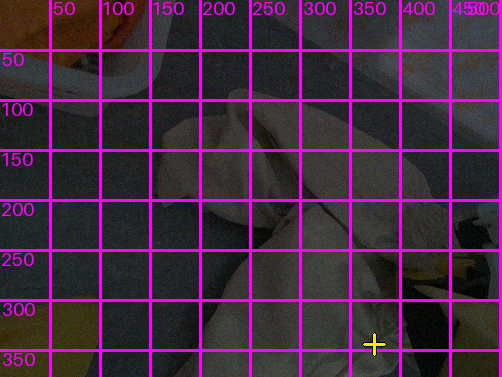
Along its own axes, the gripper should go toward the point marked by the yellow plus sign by 11.2 cm to the right and 17.4 cm down.
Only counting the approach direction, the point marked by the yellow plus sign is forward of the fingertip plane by 12.0 cm.
